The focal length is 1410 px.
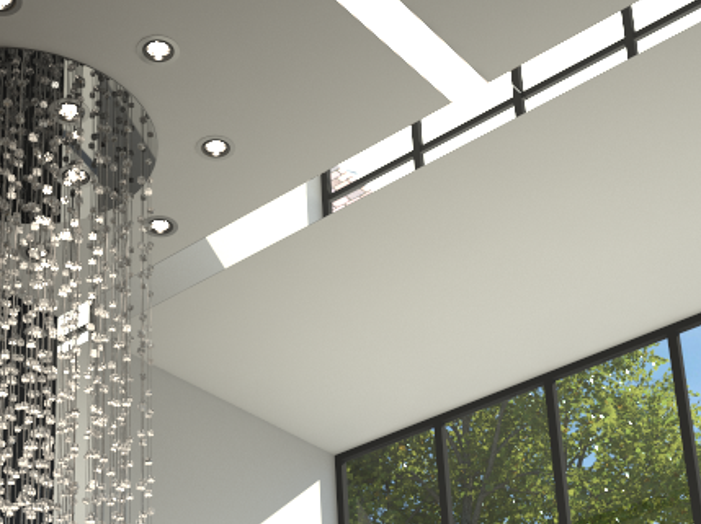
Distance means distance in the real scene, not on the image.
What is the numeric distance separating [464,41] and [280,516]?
3868 mm

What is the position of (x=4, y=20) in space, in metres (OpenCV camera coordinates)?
(-1.48, -1.00, 6.40)

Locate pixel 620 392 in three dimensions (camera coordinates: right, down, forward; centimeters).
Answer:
(168, 81, 888)

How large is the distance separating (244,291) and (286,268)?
1.10 feet

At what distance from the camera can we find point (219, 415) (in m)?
9.25

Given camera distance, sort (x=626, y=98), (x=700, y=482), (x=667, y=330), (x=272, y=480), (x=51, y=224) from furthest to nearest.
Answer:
(x=272, y=480) → (x=667, y=330) → (x=700, y=482) → (x=626, y=98) → (x=51, y=224)

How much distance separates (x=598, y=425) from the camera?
887 cm

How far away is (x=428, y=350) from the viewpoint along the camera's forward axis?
895cm

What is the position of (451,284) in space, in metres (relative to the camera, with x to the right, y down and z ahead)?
(0.58, 0.14, 8.33)

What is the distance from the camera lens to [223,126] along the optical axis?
23.1 feet

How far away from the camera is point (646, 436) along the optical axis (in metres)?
8.62

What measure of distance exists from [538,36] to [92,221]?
2.28 metres

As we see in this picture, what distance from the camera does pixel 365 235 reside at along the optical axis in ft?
25.8

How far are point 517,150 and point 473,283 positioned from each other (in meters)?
1.19

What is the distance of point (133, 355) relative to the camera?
346 inches

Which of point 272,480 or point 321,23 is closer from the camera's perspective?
point 321,23

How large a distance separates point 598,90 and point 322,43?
1348 millimetres

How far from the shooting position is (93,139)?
7.07 m

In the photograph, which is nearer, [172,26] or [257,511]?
[172,26]

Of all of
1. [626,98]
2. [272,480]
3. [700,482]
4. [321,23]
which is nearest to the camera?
[321,23]

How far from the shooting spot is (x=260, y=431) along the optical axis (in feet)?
31.3

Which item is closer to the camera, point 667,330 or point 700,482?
point 700,482

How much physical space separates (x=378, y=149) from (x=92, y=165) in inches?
55.6
